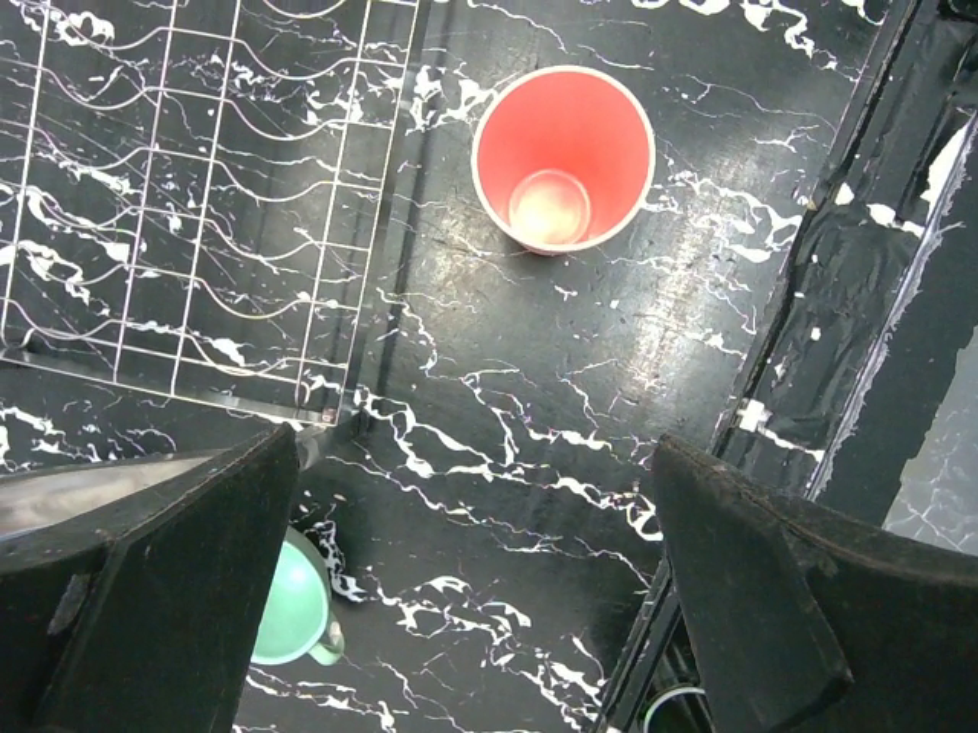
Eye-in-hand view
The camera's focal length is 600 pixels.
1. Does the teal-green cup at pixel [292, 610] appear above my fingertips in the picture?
no
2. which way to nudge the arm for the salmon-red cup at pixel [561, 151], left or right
right
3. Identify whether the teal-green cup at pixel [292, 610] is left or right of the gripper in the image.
left
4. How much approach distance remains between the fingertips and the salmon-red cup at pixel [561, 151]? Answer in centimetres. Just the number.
26.1
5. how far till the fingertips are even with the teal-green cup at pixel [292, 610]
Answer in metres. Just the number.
0.050
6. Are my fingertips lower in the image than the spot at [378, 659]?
no
